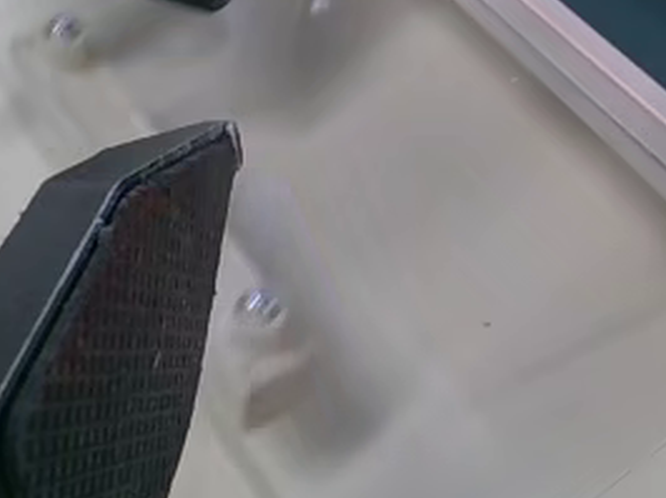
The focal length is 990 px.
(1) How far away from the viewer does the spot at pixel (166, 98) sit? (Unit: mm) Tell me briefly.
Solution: 319 mm.
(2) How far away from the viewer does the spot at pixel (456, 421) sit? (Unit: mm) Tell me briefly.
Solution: 259 mm.
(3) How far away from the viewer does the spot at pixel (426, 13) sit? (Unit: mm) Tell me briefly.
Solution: 348 mm.
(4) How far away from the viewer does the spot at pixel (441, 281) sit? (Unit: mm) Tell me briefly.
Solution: 283 mm.
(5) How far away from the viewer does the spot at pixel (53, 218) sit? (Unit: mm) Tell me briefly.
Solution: 77 mm.
